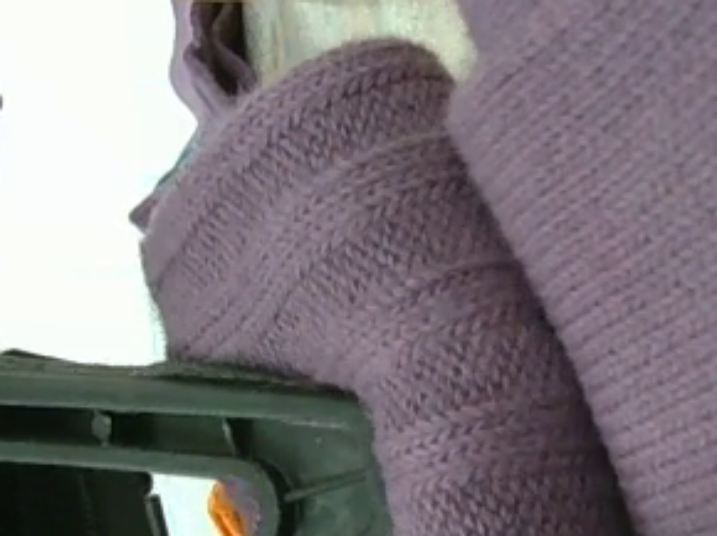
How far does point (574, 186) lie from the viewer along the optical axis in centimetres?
8.1

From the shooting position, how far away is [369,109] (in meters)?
0.099

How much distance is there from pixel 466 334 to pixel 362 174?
2.0 centimetres

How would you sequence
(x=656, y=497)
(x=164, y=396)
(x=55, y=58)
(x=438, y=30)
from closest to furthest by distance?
(x=656, y=497)
(x=164, y=396)
(x=438, y=30)
(x=55, y=58)

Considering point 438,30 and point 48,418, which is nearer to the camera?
point 48,418

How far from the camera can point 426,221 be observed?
0.092 m

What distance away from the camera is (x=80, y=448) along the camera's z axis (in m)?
0.104

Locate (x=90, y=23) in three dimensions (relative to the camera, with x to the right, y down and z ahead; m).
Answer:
(-0.173, -0.158, 0.694)

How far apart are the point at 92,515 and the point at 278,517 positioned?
0.057 m

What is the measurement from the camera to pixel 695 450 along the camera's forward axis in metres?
0.073

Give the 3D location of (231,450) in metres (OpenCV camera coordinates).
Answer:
(-0.013, 0.019, 0.100)

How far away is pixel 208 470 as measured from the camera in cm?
9.8

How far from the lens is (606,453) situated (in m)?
0.084

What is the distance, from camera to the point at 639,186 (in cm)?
7.6

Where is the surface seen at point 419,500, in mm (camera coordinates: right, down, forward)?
(5, 21, 84)

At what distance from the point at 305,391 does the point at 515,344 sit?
0.022 metres

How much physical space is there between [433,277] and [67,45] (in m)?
0.647

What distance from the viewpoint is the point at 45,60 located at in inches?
27.00

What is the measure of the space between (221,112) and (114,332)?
403mm

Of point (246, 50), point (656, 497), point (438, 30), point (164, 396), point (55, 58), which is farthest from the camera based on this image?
point (55, 58)

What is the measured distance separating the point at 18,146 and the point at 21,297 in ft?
0.320

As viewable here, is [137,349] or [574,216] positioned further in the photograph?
[137,349]

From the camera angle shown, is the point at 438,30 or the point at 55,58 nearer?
the point at 438,30
